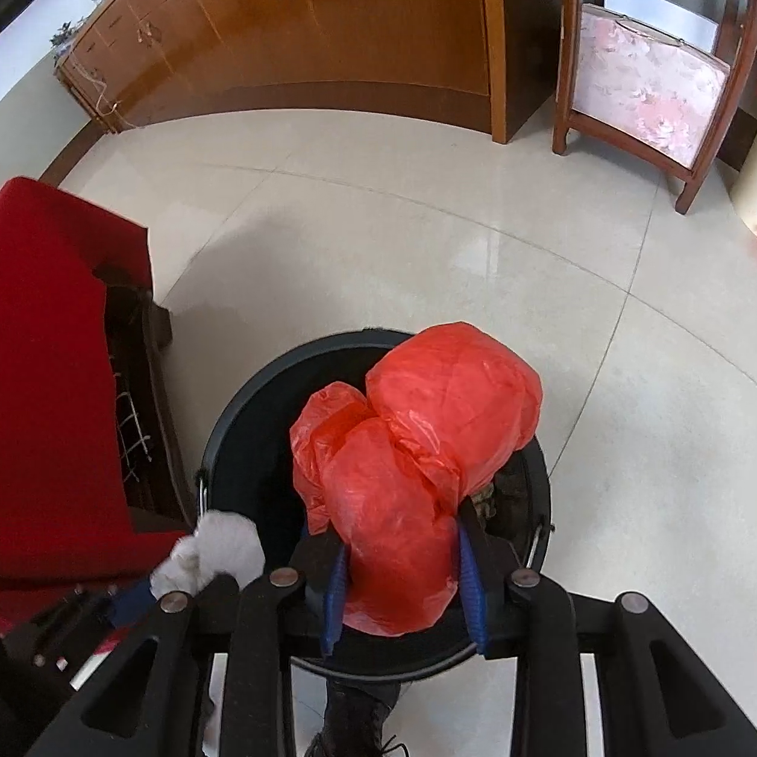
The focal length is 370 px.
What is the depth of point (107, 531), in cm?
26.0
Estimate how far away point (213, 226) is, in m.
0.685
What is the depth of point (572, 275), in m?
0.498
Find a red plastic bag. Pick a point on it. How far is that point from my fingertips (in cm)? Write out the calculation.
Where the fingertips would meet: at (402, 512), depth ≈ 12.9 cm
Red plastic bag: at (389, 468), depth ≈ 9.6 cm
Ahead = object depth - fingertip depth = 9.6 - 12.9 = -3.3 cm
Right of the fingertips ≈ -0.4 cm
Down from the fingertips ≈ -2.2 cm
Total distance = sqrt(ahead^2 + right^2 + down^2) = sqrt((-3.3)^2 + (-0.4)^2 + (-2.2)^2) = 4.0 cm
